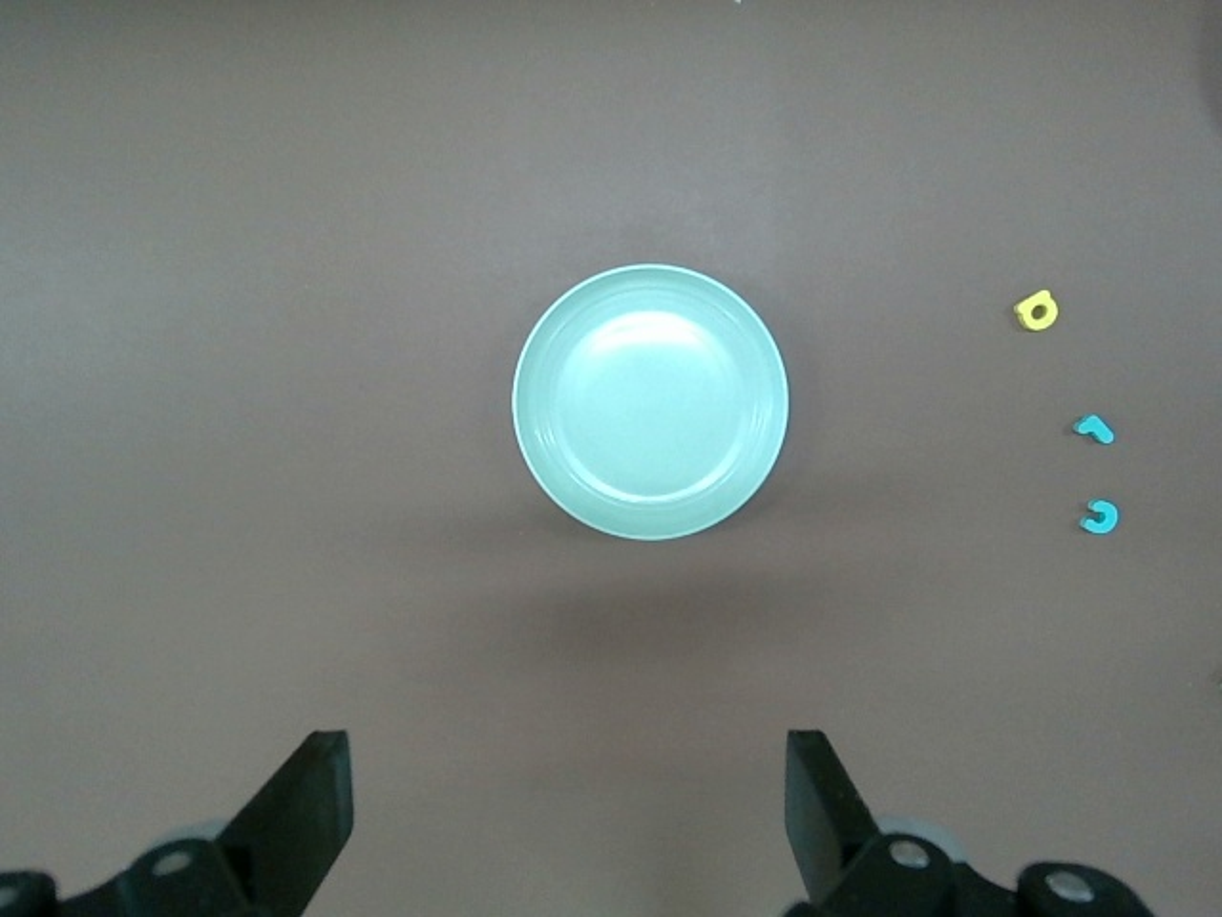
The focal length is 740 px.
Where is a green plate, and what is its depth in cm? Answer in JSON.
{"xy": [652, 392], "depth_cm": 54.9}
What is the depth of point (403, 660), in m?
0.598
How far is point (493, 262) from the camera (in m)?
0.548
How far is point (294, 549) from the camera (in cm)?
58.8
